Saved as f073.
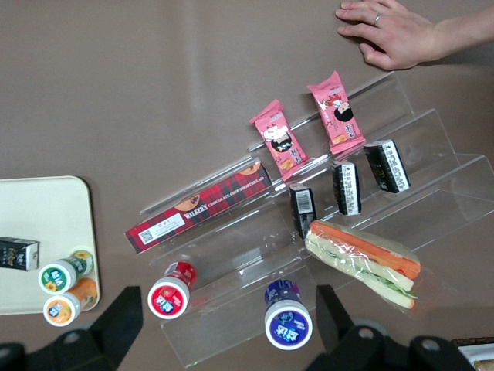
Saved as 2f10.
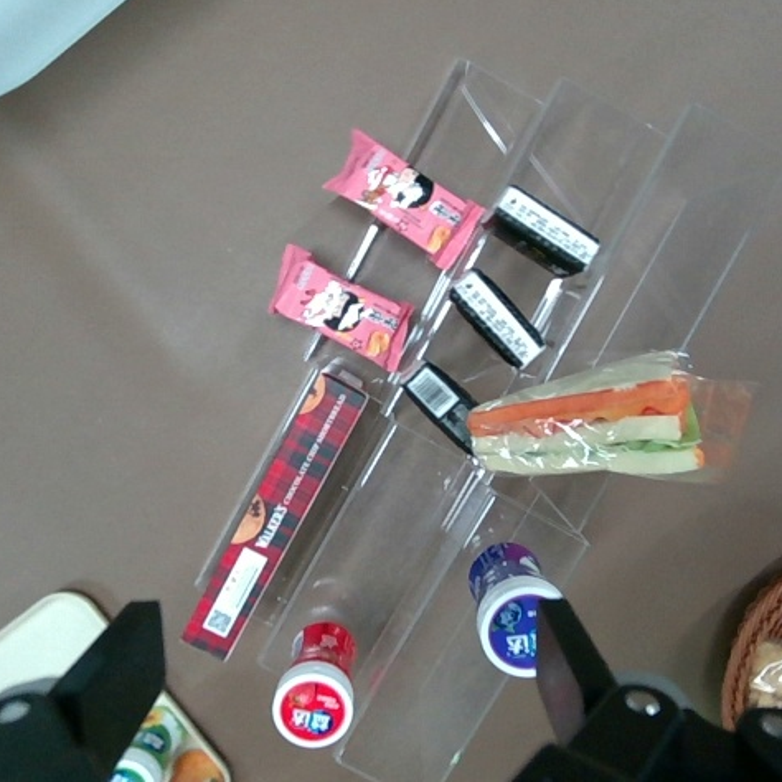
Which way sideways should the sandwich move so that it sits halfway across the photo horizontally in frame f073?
left
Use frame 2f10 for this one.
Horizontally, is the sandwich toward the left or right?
right
